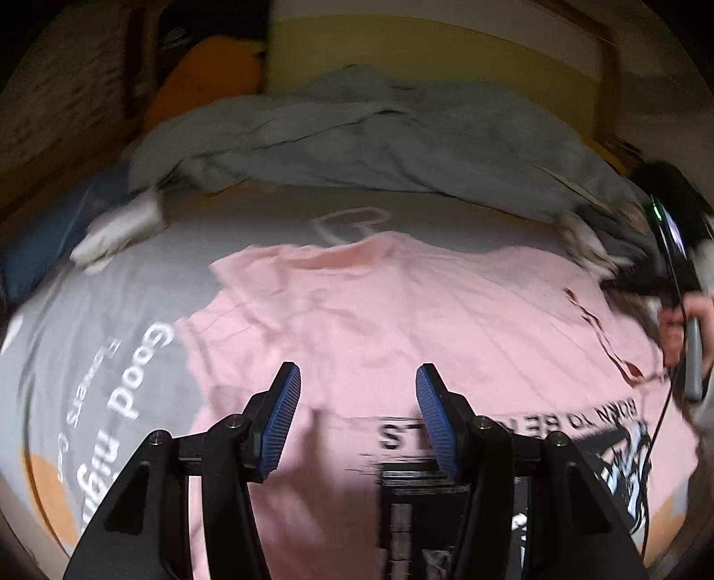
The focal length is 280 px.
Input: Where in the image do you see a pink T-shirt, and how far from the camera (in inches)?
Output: (401, 321), 9 inches
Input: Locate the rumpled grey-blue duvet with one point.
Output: (379, 133)
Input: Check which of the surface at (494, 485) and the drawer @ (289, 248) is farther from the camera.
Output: This photo doesn't show any drawer.
